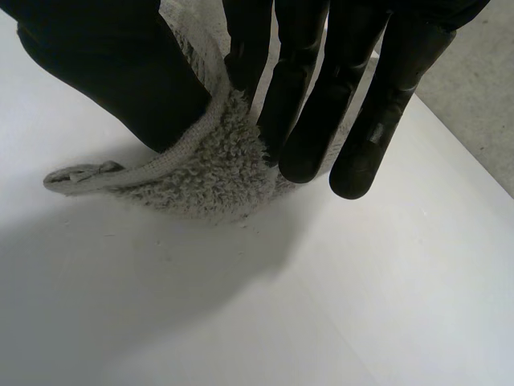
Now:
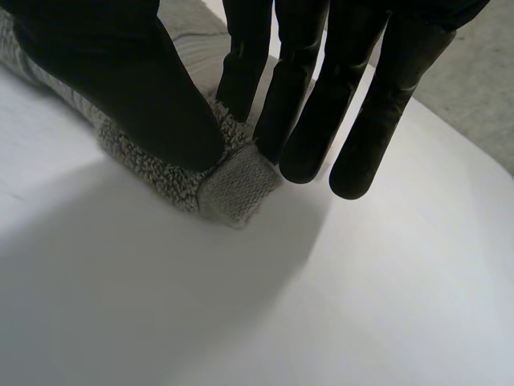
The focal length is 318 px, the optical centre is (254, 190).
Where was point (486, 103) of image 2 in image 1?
out of view
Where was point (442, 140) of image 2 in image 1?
[511, 226]
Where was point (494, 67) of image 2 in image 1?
out of view
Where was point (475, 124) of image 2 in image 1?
out of view
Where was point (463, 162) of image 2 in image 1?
out of view
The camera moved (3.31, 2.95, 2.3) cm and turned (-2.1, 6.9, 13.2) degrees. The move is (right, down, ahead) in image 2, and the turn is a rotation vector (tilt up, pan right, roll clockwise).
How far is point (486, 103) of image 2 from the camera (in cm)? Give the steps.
Same point in image 1: out of view, so can't triangulate
Depth ≈ 52.4 cm
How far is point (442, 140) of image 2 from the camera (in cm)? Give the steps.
Same point in image 1: (511, 226)
Lens distortion: small
Without the rotation = (511, 226) rotated by (2.1, -6.9, -13.2) degrees = (453, 161)
Disparity in y = 161 - 140 = 21 px
Pixels from centre = 161 - 190 = -29 px
Depth = (focal length · move down - pixels from centre · move ahead) / disparity = (318 · 2.95 - (-29) · 2.3) / 21 = (938.1 - (-66.7)) / 21 = 1004.8 / 21 = 47.8 cm
